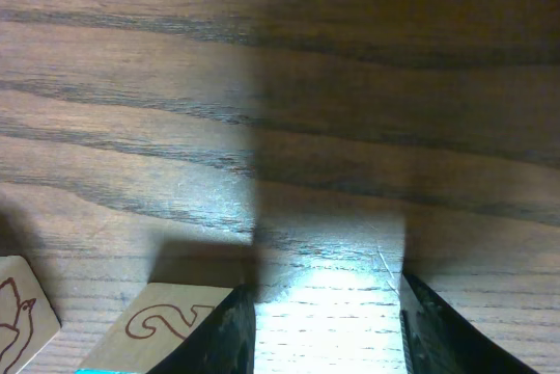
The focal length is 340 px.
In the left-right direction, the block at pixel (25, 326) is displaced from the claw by 86 mm left.
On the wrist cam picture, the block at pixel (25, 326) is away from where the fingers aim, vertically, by 7 mm down.
